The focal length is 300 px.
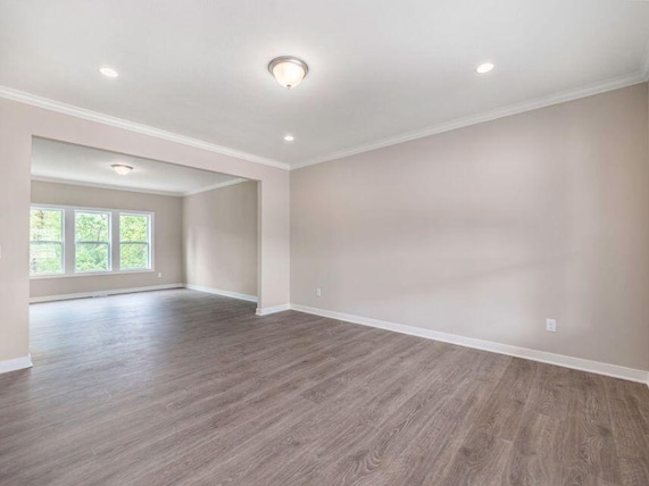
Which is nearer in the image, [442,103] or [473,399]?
[473,399]

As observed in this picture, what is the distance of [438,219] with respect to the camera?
3.83 meters

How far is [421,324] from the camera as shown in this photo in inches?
156

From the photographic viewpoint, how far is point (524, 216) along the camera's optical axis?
10.4ft

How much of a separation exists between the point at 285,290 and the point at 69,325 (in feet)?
11.0

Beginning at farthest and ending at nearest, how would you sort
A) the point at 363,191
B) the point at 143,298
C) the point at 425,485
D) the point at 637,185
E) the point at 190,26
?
the point at 143,298 → the point at 363,191 → the point at 637,185 → the point at 190,26 → the point at 425,485

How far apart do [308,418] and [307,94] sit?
2.88m

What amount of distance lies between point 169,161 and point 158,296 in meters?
4.22

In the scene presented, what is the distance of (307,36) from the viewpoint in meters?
2.18

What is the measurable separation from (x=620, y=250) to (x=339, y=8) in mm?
3118

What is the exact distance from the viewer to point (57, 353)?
11.2ft

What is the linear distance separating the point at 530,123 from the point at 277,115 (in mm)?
2762

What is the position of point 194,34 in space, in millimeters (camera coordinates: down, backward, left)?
(-1491, -2158, 927)

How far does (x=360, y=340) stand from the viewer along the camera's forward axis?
3857 mm

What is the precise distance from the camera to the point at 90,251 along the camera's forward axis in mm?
7263

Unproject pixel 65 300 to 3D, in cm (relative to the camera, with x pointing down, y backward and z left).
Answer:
(127, -668, 572)

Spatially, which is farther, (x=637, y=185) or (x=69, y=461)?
(x=637, y=185)

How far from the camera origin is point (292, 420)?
2.11 meters

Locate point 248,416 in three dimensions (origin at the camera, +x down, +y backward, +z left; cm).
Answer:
(125, -216, 55)

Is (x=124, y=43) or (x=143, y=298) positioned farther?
(x=143, y=298)

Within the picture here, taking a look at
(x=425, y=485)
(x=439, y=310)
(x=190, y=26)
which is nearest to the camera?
(x=425, y=485)

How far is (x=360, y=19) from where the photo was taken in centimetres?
202

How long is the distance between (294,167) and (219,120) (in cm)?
206
